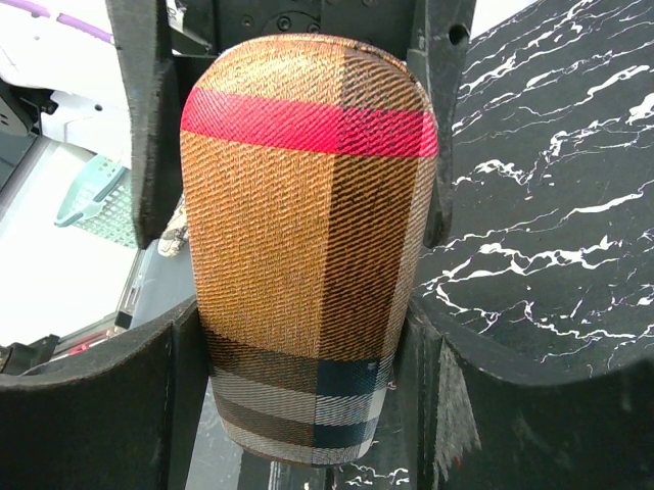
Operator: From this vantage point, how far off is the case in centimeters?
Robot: 9.1 cm
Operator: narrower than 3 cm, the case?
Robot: No
